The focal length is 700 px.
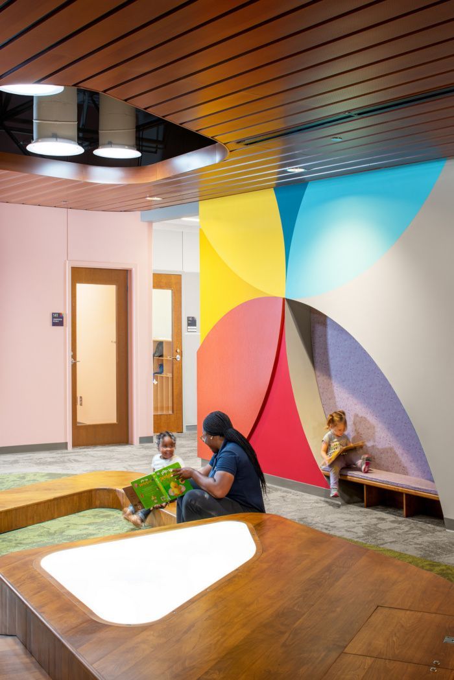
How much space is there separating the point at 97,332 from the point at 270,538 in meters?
6.09

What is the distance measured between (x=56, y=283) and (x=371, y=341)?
14.6 ft

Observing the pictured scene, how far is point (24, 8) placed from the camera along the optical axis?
2.95m

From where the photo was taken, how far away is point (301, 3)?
290cm

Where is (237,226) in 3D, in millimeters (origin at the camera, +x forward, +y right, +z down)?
(7293, 112, -1190)

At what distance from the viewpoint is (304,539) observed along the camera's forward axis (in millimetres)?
3492

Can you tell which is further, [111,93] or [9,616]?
[111,93]

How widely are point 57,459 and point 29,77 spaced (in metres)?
5.31

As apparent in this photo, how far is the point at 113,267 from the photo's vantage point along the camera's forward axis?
907 cm

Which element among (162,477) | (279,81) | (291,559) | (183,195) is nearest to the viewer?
(291,559)

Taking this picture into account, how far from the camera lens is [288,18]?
9.96 ft

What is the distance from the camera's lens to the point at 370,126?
4621mm

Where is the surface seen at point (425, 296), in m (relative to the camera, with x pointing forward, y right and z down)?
(5.49, 1.56, -0.34)

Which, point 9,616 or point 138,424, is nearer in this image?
point 9,616

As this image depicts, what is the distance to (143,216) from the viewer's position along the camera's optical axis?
9047 mm

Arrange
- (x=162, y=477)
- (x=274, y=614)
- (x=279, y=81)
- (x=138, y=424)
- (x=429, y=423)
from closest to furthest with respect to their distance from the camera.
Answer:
(x=274, y=614) < (x=279, y=81) < (x=162, y=477) < (x=429, y=423) < (x=138, y=424)

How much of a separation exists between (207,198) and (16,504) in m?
3.82

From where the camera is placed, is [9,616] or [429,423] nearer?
[9,616]

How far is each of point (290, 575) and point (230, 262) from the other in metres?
4.77

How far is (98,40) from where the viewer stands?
10.8 feet

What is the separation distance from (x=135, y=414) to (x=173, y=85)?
5.86m

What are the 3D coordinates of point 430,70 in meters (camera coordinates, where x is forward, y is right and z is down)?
(3.65, 1.07, -1.41)

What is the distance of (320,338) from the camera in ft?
22.5
